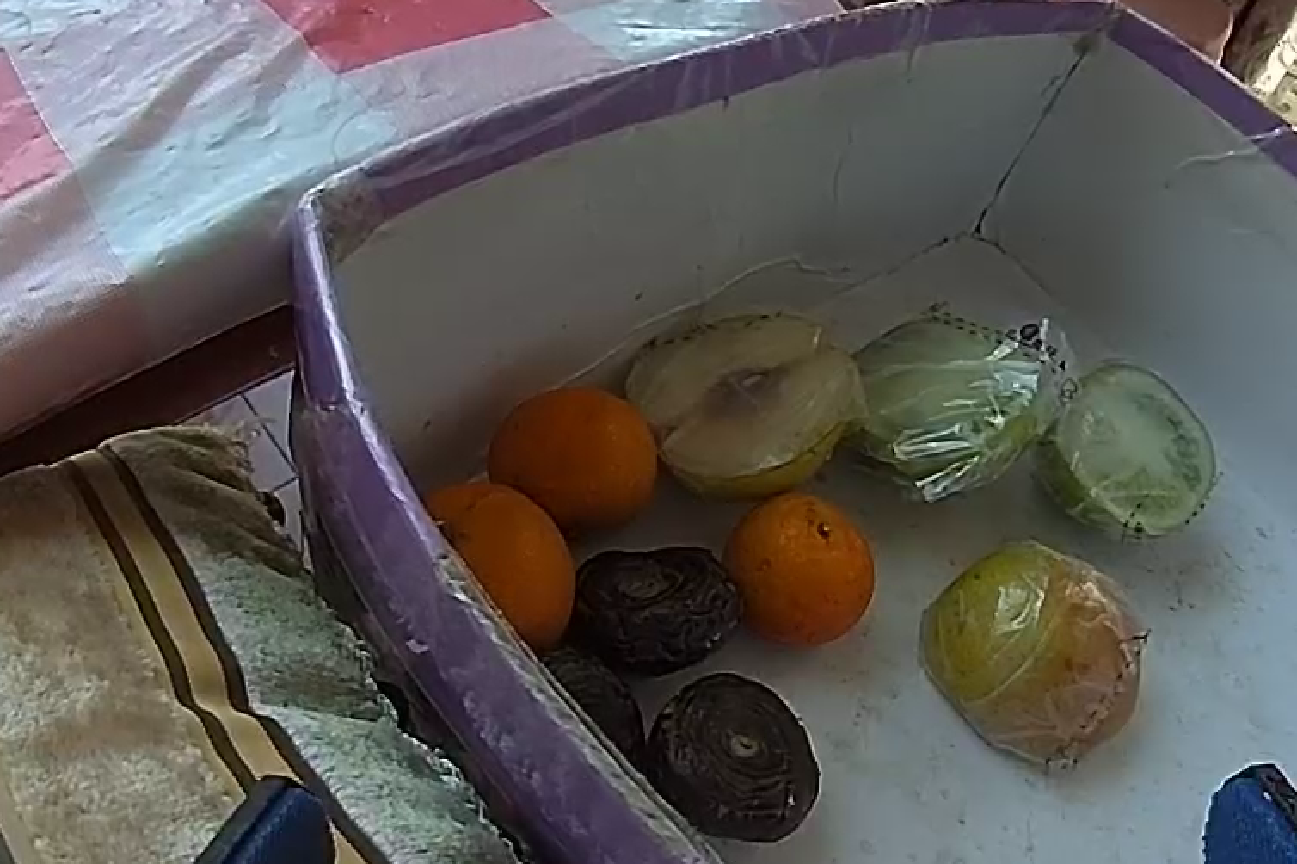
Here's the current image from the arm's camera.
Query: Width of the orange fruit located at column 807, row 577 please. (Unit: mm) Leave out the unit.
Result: 34
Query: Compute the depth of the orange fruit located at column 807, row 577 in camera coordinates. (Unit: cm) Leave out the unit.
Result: 25.1
